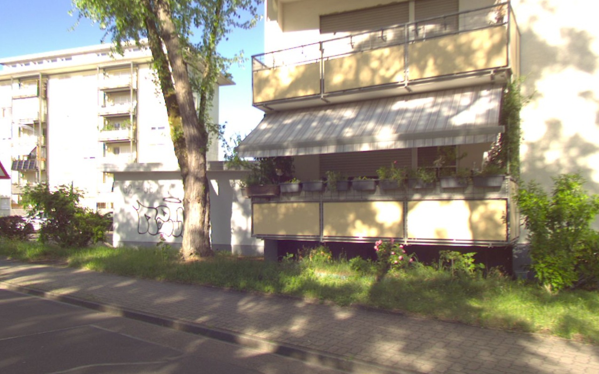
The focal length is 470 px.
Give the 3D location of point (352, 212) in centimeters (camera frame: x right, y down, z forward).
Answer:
(96, 48, 902)

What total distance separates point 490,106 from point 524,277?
2.70 meters

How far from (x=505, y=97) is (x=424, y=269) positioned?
3.12 meters

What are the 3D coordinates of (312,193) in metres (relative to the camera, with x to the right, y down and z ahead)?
(0.24, 0.13, 9.36)

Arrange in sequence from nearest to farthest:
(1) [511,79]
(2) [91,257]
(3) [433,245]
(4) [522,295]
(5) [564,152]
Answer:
(4) [522,295]
(1) [511,79]
(5) [564,152]
(3) [433,245]
(2) [91,257]

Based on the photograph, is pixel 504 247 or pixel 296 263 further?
pixel 504 247

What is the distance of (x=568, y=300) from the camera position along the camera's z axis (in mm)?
6751

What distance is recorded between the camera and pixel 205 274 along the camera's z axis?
8998 millimetres

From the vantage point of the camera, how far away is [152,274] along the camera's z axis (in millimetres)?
9631

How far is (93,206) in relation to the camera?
15110 millimetres

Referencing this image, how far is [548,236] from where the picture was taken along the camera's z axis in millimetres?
8381

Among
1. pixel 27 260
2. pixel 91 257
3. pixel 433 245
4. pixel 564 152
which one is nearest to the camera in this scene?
pixel 564 152

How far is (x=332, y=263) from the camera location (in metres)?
8.81

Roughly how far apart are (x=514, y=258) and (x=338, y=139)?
416cm

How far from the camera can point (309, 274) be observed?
8586 millimetres

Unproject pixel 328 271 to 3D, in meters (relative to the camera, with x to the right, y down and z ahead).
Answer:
(0.51, 1.47, 8.53)

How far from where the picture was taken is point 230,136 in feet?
33.5

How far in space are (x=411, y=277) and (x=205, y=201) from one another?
585cm

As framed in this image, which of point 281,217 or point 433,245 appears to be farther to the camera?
point 433,245

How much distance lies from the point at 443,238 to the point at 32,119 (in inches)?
2156

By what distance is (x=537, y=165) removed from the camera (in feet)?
31.1

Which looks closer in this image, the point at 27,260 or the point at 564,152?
the point at 564,152

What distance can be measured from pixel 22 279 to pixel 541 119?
1103 cm
